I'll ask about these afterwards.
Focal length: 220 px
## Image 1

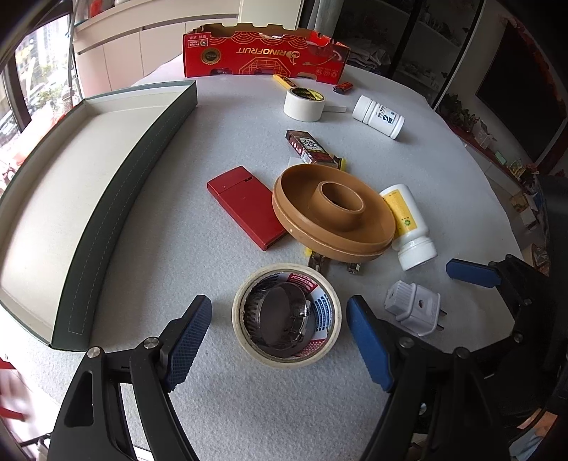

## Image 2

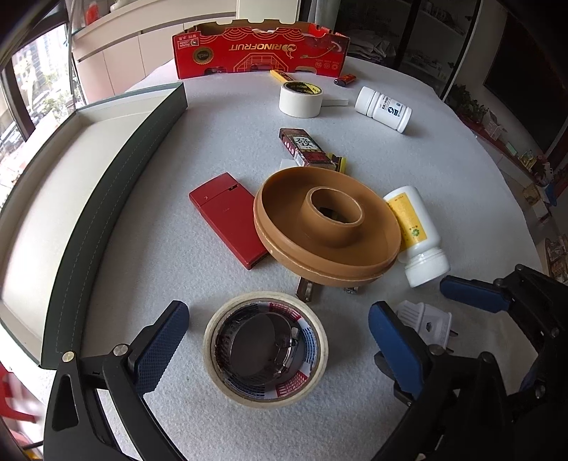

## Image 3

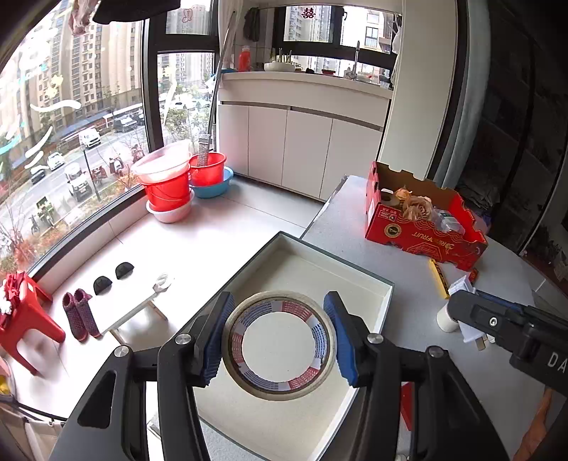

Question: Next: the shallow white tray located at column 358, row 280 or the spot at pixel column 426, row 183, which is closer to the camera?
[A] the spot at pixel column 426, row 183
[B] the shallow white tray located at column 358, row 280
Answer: [B]

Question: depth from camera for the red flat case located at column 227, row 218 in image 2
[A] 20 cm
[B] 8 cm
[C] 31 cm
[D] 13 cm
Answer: [D]

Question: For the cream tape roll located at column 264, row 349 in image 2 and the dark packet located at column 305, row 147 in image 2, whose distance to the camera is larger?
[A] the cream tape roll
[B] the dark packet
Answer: [B]

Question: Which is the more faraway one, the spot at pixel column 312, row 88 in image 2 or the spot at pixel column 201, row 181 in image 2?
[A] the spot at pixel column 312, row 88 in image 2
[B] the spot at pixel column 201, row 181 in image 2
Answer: [A]

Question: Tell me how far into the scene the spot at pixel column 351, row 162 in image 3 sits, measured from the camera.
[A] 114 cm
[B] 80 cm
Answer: [A]

